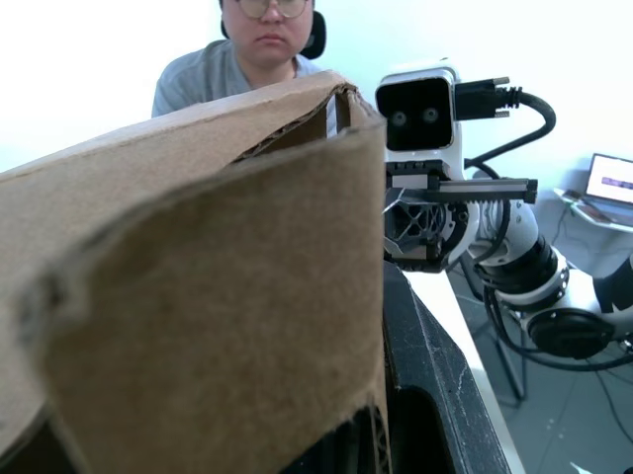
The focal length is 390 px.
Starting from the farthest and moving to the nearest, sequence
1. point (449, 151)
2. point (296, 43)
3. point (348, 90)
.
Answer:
1. point (296, 43)
2. point (449, 151)
3. point (348, 90)

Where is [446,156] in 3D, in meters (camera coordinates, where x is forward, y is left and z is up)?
(0.206, -0.069, 0.041)

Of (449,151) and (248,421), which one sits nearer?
(248,421)

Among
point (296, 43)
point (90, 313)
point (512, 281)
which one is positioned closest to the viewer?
point (90, 313)

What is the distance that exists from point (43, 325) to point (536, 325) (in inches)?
15.58

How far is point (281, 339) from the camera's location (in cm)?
6.3

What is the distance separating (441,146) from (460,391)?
0.17 m

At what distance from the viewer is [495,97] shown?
194mm

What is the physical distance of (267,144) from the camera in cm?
6.9

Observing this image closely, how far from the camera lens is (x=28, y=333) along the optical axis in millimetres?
45

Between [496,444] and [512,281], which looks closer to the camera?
[496,444]

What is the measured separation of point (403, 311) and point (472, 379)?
0.053 feet

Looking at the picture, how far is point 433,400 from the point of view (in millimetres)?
58

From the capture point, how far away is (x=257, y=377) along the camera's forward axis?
6.1 cm

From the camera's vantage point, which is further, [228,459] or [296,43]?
[296,43]

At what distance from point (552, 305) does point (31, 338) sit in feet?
1.28

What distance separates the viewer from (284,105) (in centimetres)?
7.1

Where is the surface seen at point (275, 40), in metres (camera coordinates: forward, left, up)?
(0.800, 0.083, 0.397)

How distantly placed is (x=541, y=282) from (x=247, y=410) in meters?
0.34

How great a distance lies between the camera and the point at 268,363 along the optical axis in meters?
0.06

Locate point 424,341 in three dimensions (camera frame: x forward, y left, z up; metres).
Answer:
(0.067, -0.019, -0.018)

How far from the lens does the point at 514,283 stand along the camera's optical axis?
33.7 centimetres
